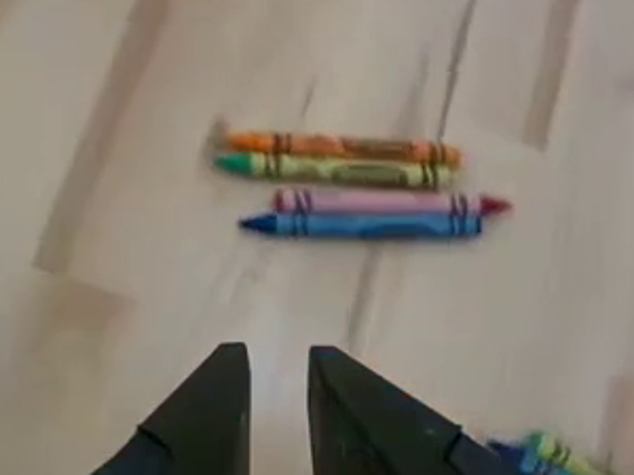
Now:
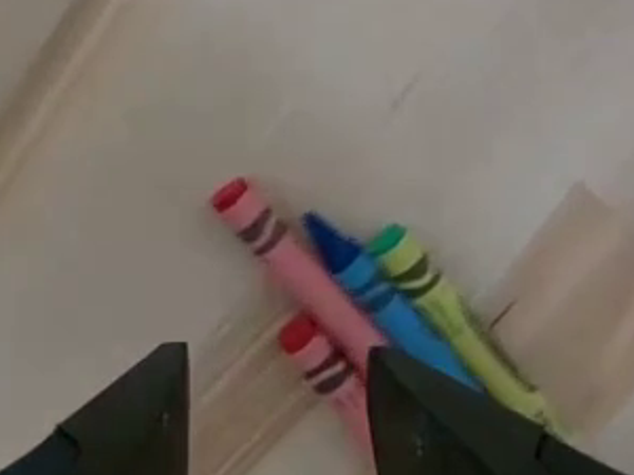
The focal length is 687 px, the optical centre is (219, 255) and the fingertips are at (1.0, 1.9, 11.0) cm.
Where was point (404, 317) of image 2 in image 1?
out of view
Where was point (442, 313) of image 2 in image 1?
[580, 468]
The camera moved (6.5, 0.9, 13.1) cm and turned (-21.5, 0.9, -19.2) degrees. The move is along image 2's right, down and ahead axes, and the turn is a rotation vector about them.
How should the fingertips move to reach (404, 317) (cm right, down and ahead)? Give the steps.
In image 1: out of view, so can't triangulate
Depth ≈ 13.5 cm
Right of the camera = (x - centre x) × depth / focal length = (404 - 219) × 13.5 / 687 = 3.6 cm
Down from the camera = (y - centre y) × depth / focal length = (317 - 255) × 13.5 / 687 = 1.2 cm
From the fingertips = (right, down, depth) - fingertips = (3.6, 1.2, 13.5) - (1.0, 1.9, 11.0) = (2.6, -0.7, 2.5) cm
Between the fingers? no
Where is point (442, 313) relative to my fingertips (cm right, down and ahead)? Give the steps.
In image 1: (580, 468)
Lens distortion: small
Without the rotation = (580, 468) rotated by (21.5, -0.9, 19.2) degrees = (500, 304)
Disparity in x = 500 - 442 = 58 px
Pixels from centre = 500 - 219 = 281 px
Depth = (focal length × move right - pixels from centre × move ahead) / disparity = (687 × 6.5 - 281 × 13.1) / 58 = (4465.5 - 3681.1) / 58 = 784.4 / 58 = 13.5 cm
Right of the camera = (x - centre x) × depth / focal length = (442 - 219) × 13.5 / 687 = 4.4 cm
Down from the camera = (y - centre y) × depth / focal length = (313 - 255) × 13.5 / 687 = 1.1 cm
From the fingertips = (right, down, depth) - fingertips = (4.4, 1.1, 13.5) - (1.0, 1.9, 11.0) = (3.4, -0.8, 2.5) cm
Between the fingers? no
